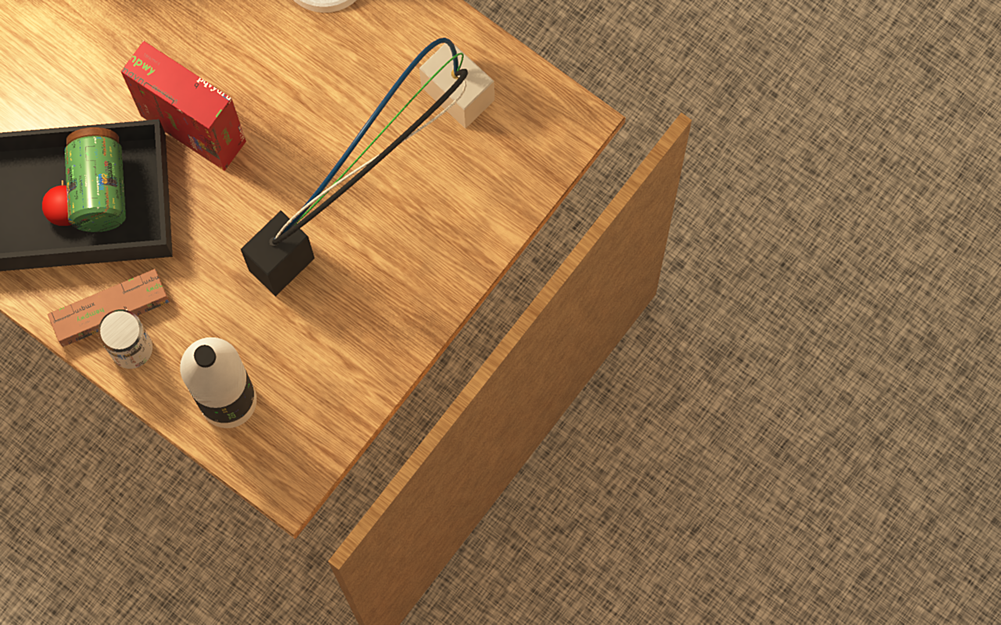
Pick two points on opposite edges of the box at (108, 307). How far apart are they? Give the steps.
Physical size ≈ 17.7 cm
Endpoints: (54, 330), (162, 285)
Size in pixels = √((162 − 54)² + (330 − 285)²) = 117 px
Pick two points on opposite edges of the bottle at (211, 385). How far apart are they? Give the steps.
Physical size ≈ 8.4 cm
Endpoints: (192, 395), (245, 369)
Size in pixels = √((245 − 192)² + (395 − 369)²) = 59 px
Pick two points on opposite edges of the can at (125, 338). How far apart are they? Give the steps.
Physical size ≈ 6.5 cm
Endpoints: (106, 350), (144, 327)
Size in pixels = √((144 − 106)² + (350 − 327)²) = 44 px
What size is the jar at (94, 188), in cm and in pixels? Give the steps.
Physical size ≈ 15.9 cm
Endpoints: (91, 127), (97, 232)
Size in pixels = √((97 − 91)² + (232 − 127)²) = 105 px
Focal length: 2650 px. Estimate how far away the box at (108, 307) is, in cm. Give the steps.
Distance from the camera = focal length × physical size ÷ size in pixels = 2650 × 17.7 ÷ 117 = 400.9 cm
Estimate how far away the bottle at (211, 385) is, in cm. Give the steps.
Distance from the camera = focal length × physical size ÷ size in pixels = 2650 × 8.4 ÷ 59 = 377.3 cm
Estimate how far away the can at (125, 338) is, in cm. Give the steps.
Distance from the camera = focal length × physical size ÷ size in pixels = 2650 × 6.5 ÷ 44 = 391.5 cm
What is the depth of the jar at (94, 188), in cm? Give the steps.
Distance from the camera = focal length × physical size ÷ size in pixels = 2650 × 15.9 ÷ 105 = 401.3 cm
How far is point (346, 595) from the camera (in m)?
4.158
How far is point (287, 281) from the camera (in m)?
4.066
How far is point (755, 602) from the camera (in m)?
4.875
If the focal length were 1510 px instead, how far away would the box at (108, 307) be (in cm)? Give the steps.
Distance from the camera = focal length × physical size ÷ size in pixels = 1510 × 17.7 ÷ 117 = 228.4 cm
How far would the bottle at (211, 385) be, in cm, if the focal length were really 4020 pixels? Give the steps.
Distance from the camera = focal length × physical size ÷ size in pixels = 4020 × 8.4 ÷ 59 = 572.3 cm
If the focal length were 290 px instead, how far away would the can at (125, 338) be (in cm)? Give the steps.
Distance from the camera = focal length × physical size ÷ size in pixels = 290 × 6.5 ÷ 44 = 42.8 cm
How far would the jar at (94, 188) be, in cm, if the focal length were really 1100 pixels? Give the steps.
Distance from the camera = focal length × physical size ÷ size in pixels = 1100 × 15.9 ÷ 105 = 166.6 cm
